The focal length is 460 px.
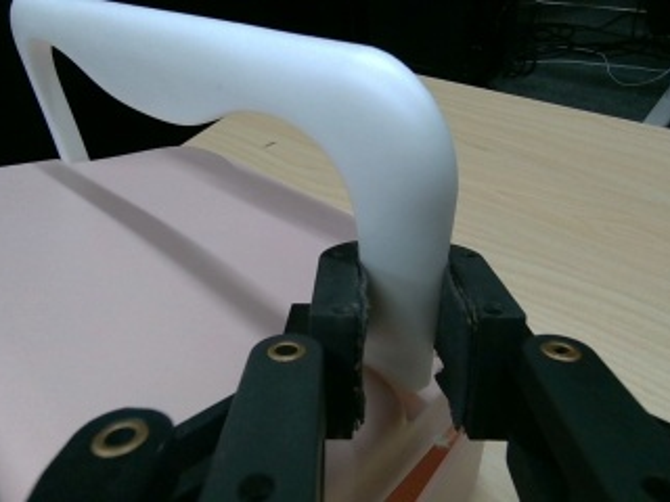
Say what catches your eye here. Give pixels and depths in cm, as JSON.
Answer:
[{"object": "white handle", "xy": [375, 157], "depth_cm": 7.4}]

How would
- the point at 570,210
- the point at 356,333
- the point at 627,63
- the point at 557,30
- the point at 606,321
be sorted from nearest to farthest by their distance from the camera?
the point at 356,333 < the point at 606,321 < the point at 570,210 < the point at 627,63 < the point at 557,30

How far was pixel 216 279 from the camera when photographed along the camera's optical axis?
0.539 feet

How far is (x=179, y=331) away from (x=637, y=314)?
31.4 centimetres

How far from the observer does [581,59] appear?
177.9 cm

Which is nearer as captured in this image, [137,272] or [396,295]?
[396,295]

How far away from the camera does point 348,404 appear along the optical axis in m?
0.07

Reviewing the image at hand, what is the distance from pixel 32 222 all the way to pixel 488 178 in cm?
37.2

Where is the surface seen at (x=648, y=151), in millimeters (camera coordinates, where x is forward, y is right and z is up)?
(426, 306, 97)

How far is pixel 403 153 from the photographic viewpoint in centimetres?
7.3

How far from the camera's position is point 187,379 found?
119 mm

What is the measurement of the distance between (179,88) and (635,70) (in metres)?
2.05

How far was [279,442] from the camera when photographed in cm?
5.2

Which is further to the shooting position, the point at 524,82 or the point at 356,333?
the point at 524,82

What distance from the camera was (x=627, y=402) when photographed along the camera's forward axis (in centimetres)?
5.7

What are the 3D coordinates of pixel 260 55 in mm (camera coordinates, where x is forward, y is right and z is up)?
(78, -12, 33)

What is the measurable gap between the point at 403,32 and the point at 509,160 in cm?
144.5

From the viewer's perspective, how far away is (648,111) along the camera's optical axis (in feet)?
4.82
